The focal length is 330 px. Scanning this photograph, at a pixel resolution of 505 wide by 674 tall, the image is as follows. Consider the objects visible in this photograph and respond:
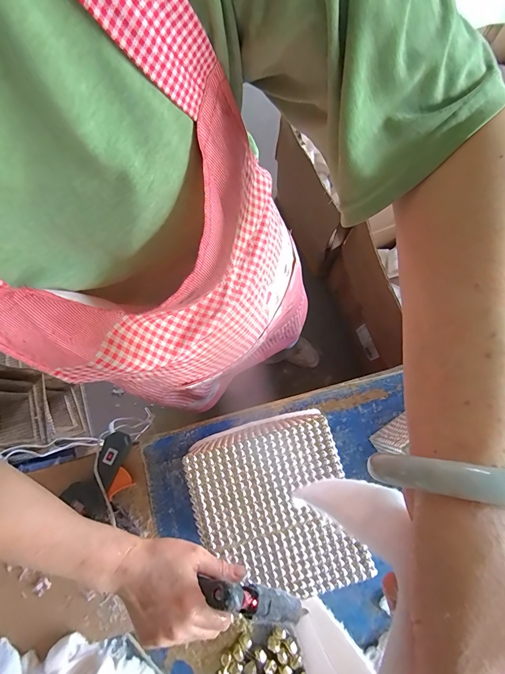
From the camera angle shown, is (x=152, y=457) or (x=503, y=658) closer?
(x=503, y=658)

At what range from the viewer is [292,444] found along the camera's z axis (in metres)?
0.448

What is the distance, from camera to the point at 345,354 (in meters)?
1.280

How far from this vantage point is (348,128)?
190 millimetres

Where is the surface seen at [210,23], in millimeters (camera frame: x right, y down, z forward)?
(-22, -163, 172)

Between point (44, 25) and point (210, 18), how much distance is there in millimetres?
80

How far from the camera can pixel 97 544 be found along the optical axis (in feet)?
1.099

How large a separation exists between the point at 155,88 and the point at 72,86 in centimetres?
4.0

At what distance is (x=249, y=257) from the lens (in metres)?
0.372

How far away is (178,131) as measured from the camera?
0.185 metres

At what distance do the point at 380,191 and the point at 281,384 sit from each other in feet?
3.800

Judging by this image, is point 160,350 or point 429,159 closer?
point 429,159

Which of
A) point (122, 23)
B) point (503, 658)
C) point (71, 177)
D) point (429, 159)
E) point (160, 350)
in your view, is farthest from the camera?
point (160, 350)

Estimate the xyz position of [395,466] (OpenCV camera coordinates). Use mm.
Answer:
(64, 57, 147)

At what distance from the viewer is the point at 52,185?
183 mm

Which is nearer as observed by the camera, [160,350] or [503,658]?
[503,658]

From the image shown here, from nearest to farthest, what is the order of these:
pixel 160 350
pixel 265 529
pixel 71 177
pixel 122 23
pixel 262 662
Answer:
1. pixel 122 23
2. pixel 71 177
3. pixel 160 350
4. pixel 265 529
5. pixel 262 662

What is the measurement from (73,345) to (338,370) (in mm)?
1163

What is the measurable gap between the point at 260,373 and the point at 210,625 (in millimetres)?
1026

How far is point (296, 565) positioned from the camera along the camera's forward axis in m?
0.422

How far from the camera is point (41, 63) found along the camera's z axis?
0.139 metres

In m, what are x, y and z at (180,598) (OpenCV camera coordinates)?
(-0.072, 0.259, 0.328)

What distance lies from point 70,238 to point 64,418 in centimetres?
143.1
